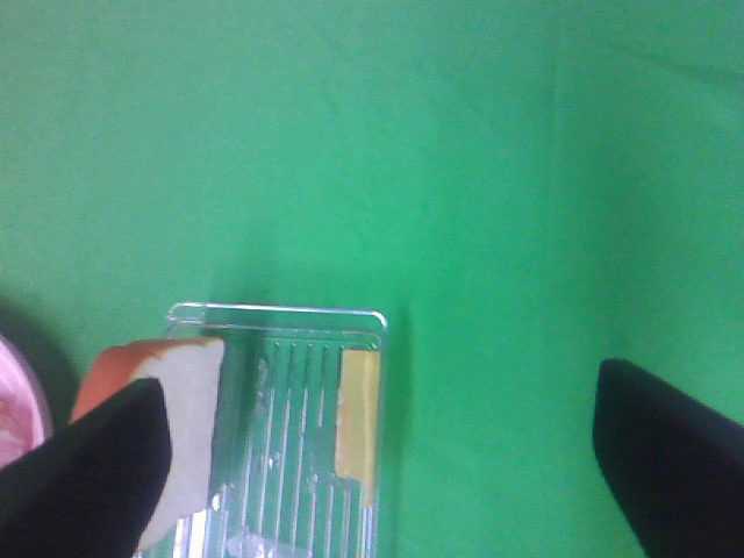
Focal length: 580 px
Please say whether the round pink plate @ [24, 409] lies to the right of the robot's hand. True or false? false
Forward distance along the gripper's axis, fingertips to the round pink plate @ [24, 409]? 0.217 m forward.
